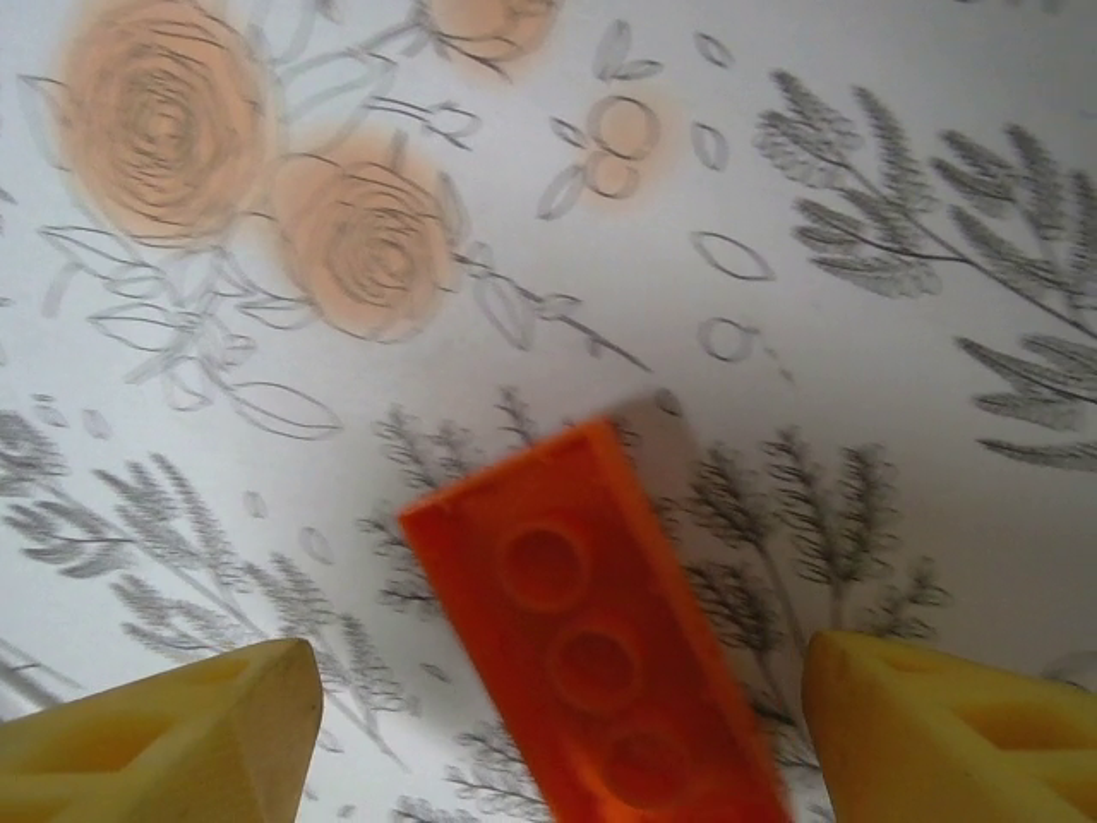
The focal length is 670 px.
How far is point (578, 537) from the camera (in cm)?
9.0
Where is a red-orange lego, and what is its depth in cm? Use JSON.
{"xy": [545, 556], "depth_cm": 9.2}
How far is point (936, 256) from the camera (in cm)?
8.6
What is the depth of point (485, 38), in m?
0.094
